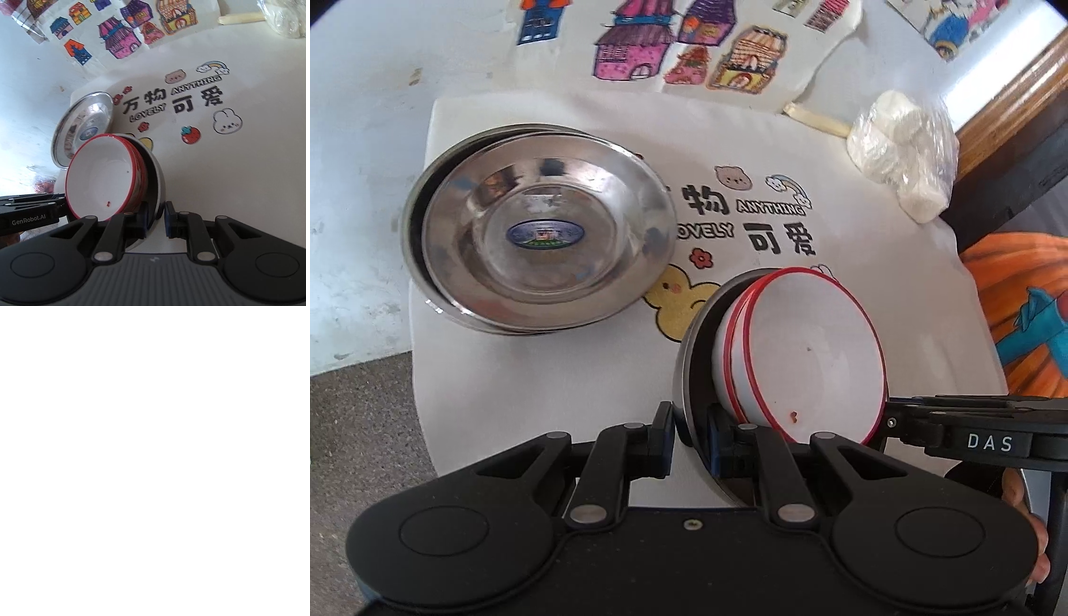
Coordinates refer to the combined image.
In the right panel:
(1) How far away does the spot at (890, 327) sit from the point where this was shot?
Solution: about 33.5 centimeters
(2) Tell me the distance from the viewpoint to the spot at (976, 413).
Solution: about 11.3 centimeters
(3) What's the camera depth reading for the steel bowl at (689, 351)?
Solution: about 13.8 centimeters
